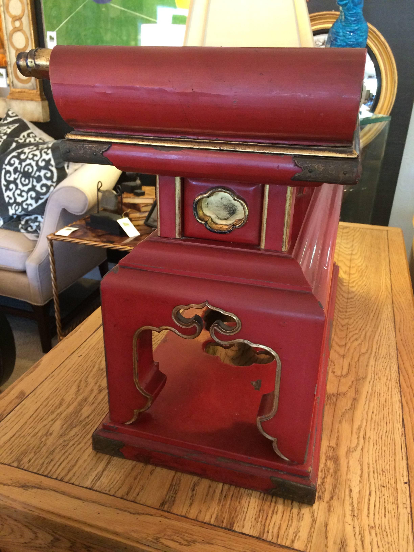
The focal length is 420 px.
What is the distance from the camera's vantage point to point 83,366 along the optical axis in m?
0.79

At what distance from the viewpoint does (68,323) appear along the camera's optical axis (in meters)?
2.15

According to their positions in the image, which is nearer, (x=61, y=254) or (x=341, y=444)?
(x=341, y=444)

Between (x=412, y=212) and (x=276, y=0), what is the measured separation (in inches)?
79.6

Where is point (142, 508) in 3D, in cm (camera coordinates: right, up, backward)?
(-8, -29, -52)

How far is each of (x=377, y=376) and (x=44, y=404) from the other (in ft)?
1.95

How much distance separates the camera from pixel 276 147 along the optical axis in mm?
409

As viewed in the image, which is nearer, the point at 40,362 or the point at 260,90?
the point at 260,90

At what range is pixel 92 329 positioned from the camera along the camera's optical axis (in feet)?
2.95

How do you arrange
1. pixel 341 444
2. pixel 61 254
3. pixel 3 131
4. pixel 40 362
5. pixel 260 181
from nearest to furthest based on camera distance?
pixel 260 181
pixel 341 444
pixel 40 362
pixel 61 254
pixel 3 131

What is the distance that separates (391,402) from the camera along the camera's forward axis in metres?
0.71

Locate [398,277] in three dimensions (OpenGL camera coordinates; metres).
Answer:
(0.55, -0.01, -1.21)

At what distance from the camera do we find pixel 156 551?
1.55 ft

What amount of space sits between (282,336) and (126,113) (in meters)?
0.29

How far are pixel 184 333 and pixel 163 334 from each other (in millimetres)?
414

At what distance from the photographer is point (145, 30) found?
218 centimetres

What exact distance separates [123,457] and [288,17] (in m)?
0.63

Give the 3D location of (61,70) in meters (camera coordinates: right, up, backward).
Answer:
(-0.14, 0.20, -0.42)

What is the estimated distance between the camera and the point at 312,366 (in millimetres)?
485

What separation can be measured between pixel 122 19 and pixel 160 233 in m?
2.11

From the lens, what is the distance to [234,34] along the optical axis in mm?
517

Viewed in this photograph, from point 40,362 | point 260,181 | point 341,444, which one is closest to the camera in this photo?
point 260,181

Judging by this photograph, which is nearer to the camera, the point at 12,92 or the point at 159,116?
the point at 159,116
